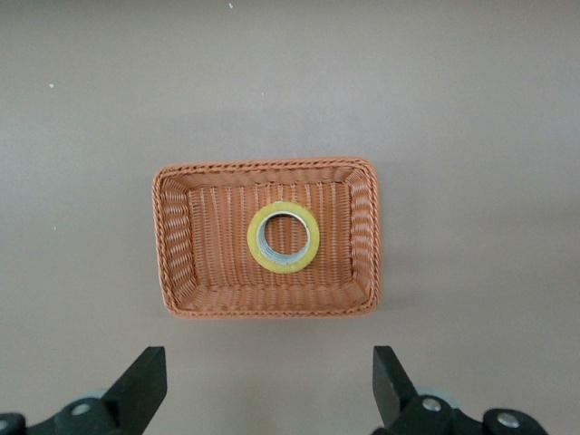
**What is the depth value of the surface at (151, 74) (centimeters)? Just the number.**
57.7

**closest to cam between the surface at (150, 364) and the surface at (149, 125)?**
surface at (150, 364)

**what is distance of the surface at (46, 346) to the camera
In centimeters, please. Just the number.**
64.3

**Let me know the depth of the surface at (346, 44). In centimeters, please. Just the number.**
55.1

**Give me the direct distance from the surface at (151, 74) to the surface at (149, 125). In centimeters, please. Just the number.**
8.3

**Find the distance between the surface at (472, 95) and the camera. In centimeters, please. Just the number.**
54.7

